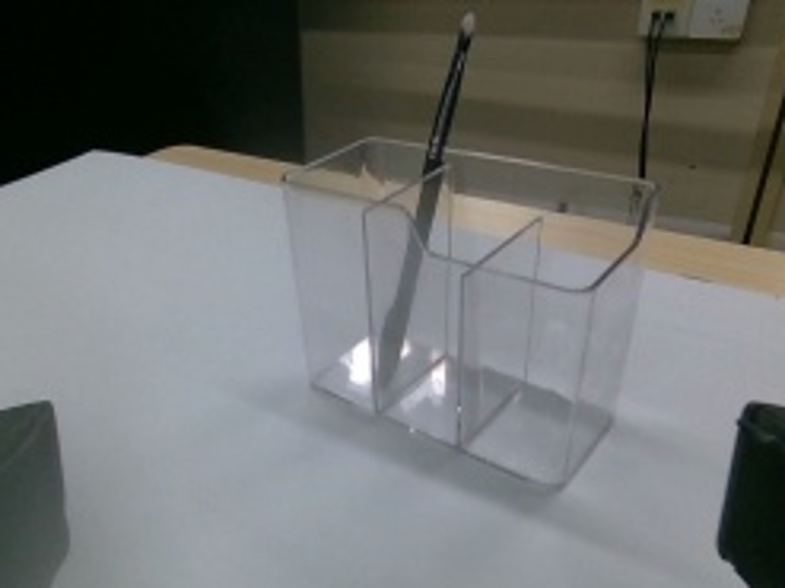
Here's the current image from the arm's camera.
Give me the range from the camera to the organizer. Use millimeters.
246 mm

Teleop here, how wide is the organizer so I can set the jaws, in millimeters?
133 mm

